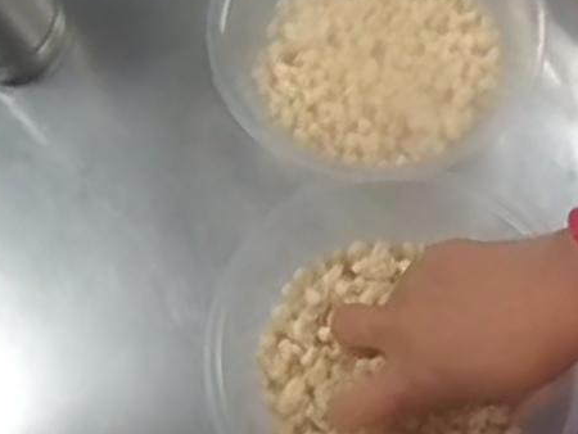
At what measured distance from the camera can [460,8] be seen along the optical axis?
1.700ft

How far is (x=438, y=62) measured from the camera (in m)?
0.504

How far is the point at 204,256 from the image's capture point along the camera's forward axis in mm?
522

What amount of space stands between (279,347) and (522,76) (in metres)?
0.214

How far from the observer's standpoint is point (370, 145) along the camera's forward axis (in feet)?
1.657

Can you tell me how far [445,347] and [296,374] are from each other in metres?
0.093

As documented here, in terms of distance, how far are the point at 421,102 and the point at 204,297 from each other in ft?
0.501

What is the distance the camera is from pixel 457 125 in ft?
1.612

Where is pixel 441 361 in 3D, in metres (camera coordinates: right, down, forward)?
(0.063, 0.059, 0.391)

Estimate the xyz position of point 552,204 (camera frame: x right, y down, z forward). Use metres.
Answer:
(0.147, -0.007, 0.523)

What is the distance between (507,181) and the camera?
522 millimetres

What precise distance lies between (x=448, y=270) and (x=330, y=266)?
0.089 metres

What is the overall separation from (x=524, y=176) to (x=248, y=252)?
158 millimetres

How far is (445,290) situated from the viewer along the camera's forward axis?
15.76 inches

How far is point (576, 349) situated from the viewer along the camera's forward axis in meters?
0.374

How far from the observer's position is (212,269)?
51.9 centimetres

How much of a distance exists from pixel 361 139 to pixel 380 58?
46 mm

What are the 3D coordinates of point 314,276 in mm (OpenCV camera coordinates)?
(13, 30, 479)
